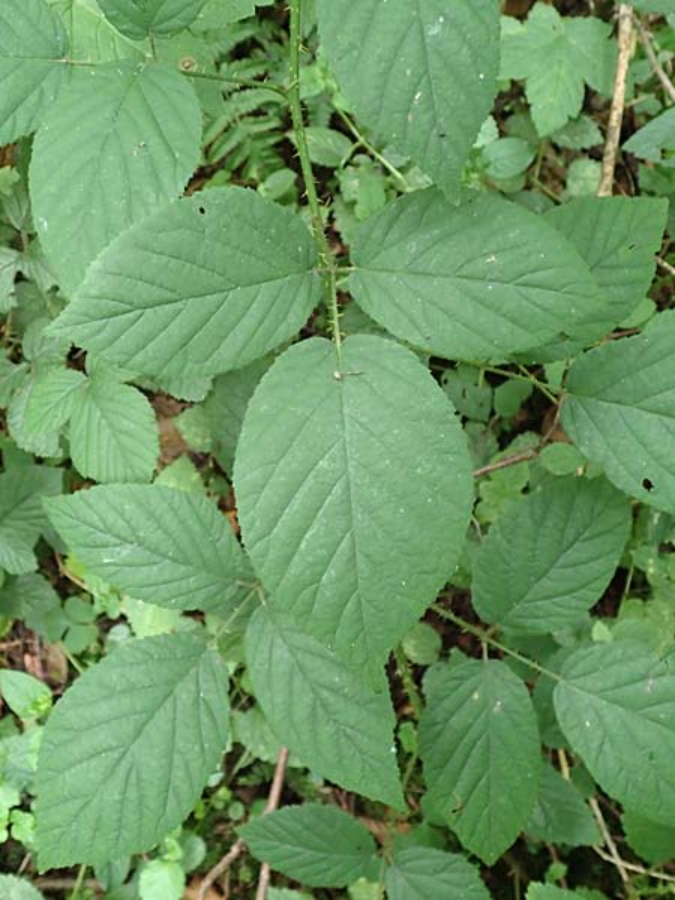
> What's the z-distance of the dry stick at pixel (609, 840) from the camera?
approximately 57cm
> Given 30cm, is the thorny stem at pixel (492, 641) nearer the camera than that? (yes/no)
no
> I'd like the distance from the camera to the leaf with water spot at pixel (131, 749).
approximately 45cm
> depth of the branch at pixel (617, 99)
approximately 61cm
